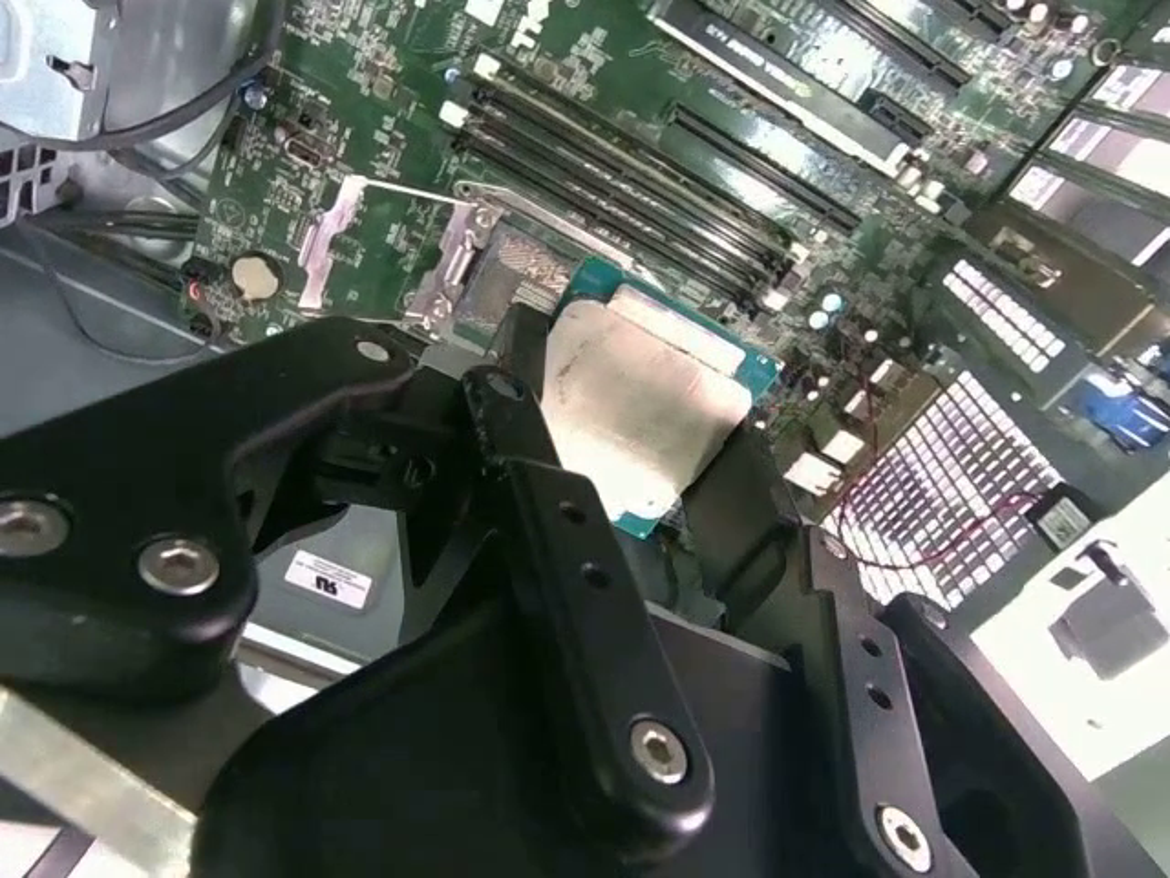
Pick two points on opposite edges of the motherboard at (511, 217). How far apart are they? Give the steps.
Real size: about 30.1 cm
Opposite edges: (205, 217), (967, 217)
Size in pixels = 967 - 205 = 762 px
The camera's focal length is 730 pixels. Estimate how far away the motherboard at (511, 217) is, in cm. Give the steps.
Distance from the camera = focal length * real size / size in pixels = 730 * 30.1 / 762 = 28.8 cm
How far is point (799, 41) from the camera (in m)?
0.267
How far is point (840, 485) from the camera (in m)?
0.339
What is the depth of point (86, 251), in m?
0.338
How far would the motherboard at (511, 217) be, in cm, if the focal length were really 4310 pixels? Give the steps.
Distance from the camera = focal length * real size / size in pixels = 4310 * 30.1 / 762 = 170.3 cm
